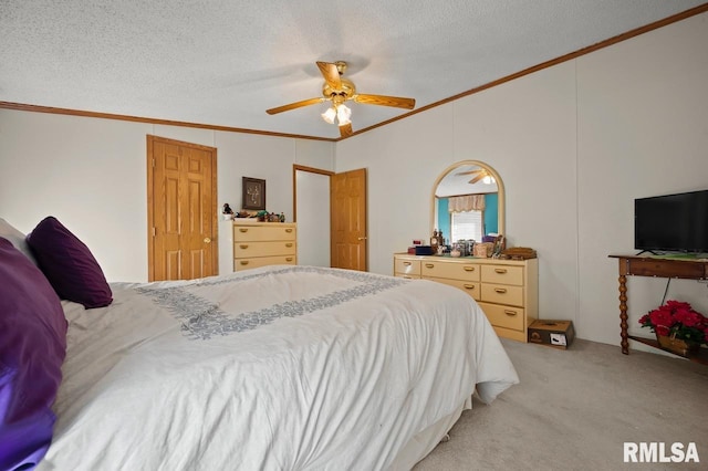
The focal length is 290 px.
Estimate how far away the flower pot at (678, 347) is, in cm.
205.5
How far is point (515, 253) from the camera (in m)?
3.01
